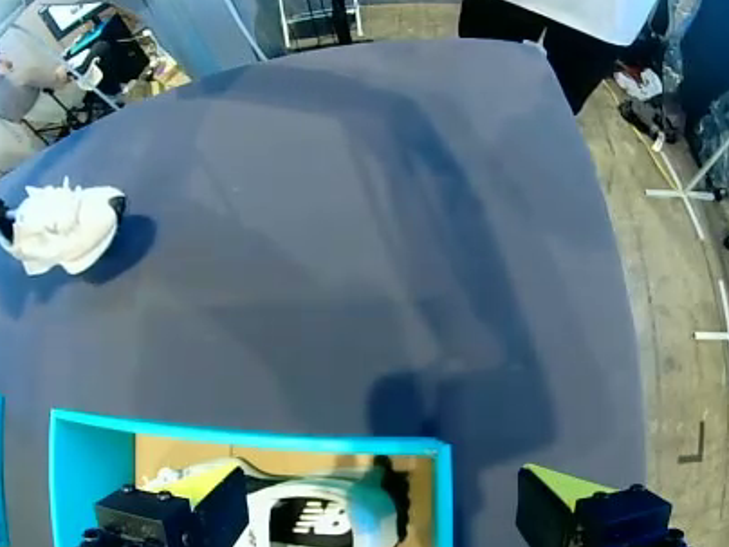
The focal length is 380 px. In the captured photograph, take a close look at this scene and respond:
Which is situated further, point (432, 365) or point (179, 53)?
point (179, 53)

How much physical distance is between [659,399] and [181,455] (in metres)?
1.366

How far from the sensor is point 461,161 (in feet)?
1.547

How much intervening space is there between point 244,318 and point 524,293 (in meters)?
0.316

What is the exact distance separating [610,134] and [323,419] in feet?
5.849

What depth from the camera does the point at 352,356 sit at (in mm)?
388

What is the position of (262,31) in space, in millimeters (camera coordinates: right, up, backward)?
(-303, 721, -933)

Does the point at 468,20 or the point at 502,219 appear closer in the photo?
the point at 502,219

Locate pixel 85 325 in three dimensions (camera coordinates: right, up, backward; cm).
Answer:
(-42.8, -6.2, -46.7)

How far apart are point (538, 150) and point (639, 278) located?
103.6 centimetres

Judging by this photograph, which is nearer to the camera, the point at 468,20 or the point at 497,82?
the point at 497,82

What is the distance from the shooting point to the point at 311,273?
0.435m

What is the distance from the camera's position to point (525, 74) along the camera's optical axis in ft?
1.758

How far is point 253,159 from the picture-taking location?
527mm

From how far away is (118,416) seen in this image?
40.1cm

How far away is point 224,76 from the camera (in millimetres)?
645

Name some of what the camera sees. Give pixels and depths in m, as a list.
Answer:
- table shoe [64,222]: 0.386 m

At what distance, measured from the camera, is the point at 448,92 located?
0.531m
